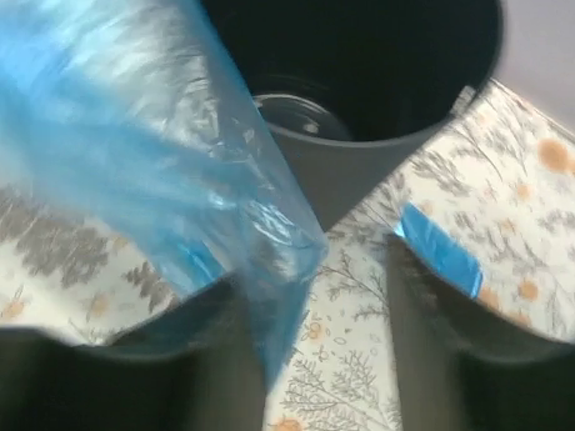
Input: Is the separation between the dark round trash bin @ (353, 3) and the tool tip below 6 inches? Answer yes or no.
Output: no
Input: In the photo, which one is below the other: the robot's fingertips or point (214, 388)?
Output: point (214, 388)
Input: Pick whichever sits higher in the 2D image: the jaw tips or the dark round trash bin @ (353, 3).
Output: the dark round trash bin @ (353, 3)
